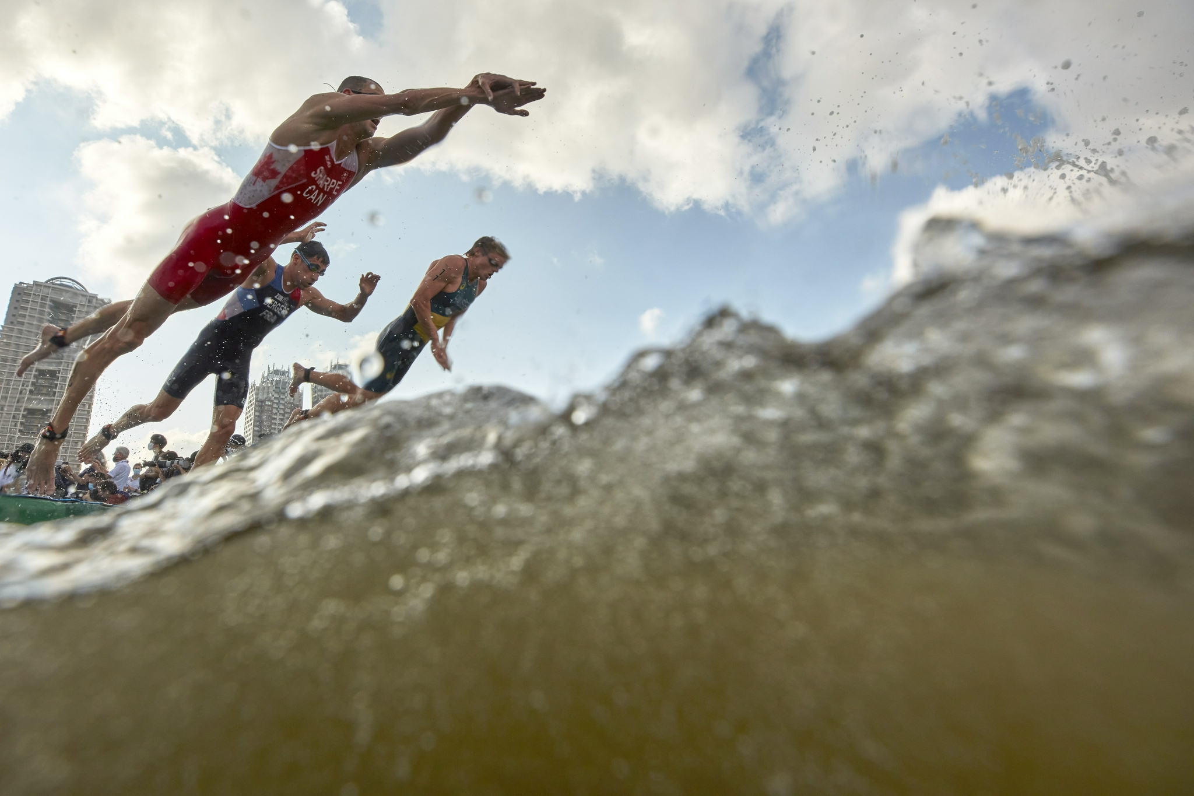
- the diving athlete @ 264,221 max extent: 205 centimetres
- depth reading for the diving athlete @ 264,221: 213 centimetres
